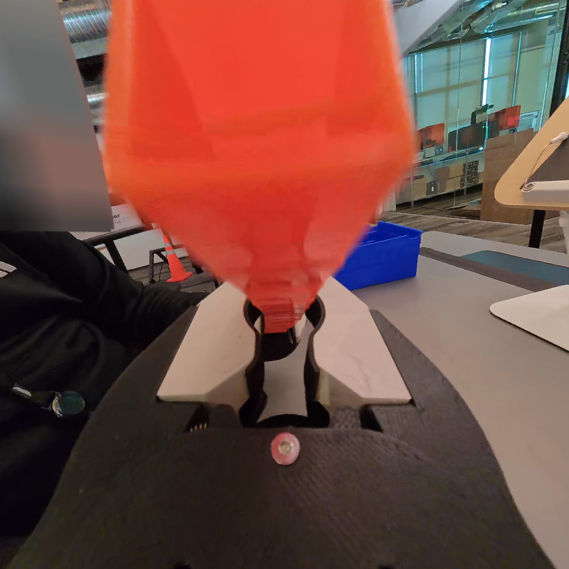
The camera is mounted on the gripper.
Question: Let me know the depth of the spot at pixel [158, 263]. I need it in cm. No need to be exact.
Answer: 479

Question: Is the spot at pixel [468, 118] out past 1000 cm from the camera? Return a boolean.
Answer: False

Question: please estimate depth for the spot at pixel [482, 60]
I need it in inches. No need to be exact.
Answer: 171

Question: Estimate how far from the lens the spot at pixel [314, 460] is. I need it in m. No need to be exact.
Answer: 0.05

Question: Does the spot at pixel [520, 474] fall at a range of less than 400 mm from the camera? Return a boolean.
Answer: True

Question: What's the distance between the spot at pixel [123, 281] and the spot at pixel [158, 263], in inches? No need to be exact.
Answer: 194

